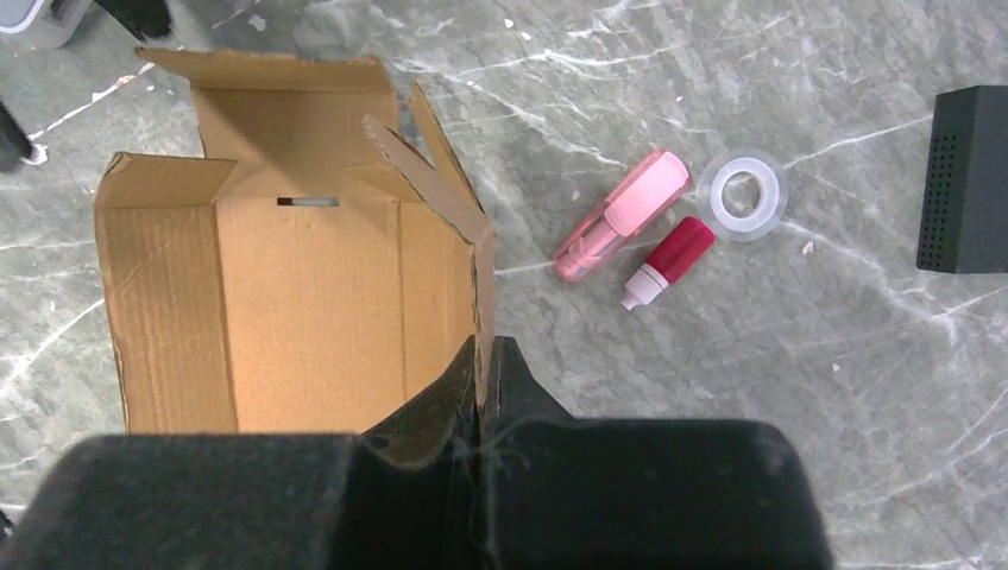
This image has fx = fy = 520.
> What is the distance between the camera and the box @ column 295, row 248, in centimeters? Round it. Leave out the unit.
26
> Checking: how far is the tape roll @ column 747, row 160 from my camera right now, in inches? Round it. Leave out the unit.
11
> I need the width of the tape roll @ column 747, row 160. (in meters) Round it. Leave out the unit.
0.05
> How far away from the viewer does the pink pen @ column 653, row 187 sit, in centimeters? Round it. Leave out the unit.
27
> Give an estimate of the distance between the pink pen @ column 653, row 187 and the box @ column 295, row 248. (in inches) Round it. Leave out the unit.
7
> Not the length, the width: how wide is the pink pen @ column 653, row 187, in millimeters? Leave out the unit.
24
